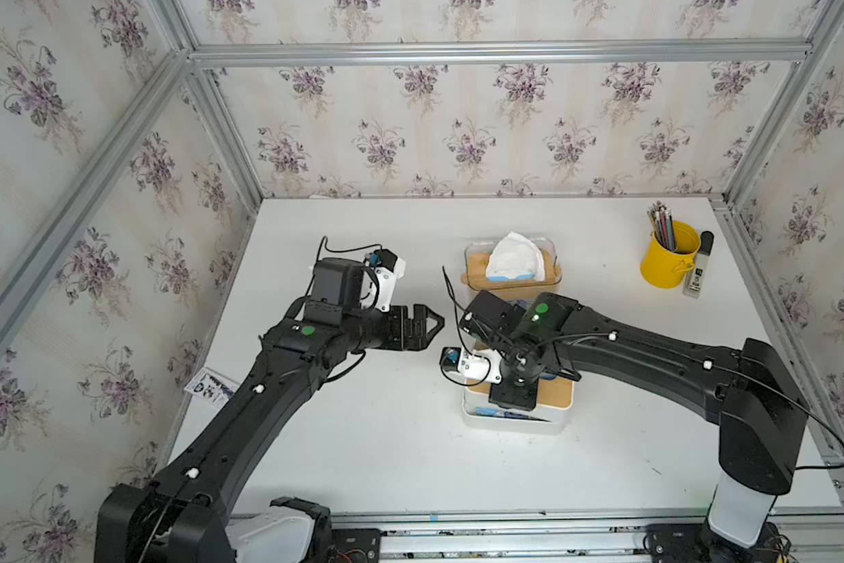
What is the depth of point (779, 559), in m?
0.74
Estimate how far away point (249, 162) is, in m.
1.17
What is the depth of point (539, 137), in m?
1.16
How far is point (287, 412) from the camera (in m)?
0.53
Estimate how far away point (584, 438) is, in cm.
86.4
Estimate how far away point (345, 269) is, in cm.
63.6
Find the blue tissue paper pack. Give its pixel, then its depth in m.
(514, 258), 0.984 m
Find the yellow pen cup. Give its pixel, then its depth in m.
(662, 268), 1.003 m
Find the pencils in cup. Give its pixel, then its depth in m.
(660, 217), 0.970 m
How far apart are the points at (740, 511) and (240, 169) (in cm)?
114.0
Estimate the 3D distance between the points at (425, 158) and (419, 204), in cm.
12.5
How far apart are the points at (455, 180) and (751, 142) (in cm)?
69.7
